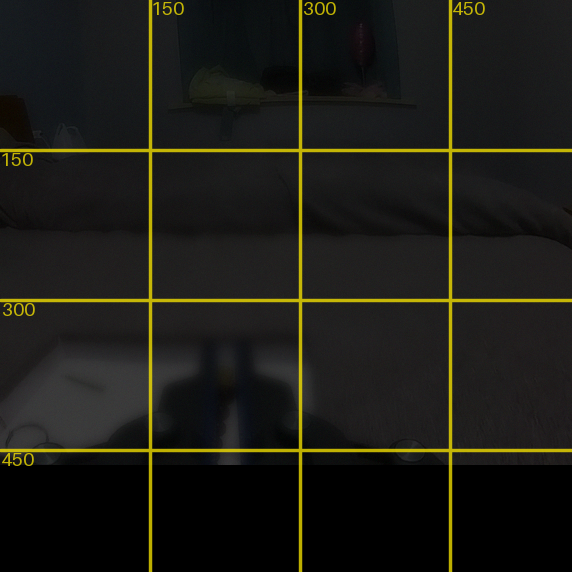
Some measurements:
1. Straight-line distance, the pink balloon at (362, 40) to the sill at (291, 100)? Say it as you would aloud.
eighty-eight centimetres
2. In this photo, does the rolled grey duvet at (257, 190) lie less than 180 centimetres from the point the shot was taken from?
yes
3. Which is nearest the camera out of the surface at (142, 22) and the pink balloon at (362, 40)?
the surface at (142, 22)
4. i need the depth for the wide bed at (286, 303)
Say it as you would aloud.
forty-nine centimetres
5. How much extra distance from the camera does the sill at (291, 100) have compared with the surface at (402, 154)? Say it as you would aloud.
ninety-four centimetres
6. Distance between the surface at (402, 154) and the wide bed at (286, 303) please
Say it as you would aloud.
ninety-eight centimetres
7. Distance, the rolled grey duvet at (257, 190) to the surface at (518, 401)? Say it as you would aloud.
sixty-seven centimetres
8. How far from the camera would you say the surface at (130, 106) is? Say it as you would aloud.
two hundred twenty-one centimetres
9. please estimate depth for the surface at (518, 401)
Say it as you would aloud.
twenty-seven centimetres
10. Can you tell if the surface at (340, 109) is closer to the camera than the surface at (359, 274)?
no
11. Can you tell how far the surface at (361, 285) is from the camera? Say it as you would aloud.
fifty-three centimetres
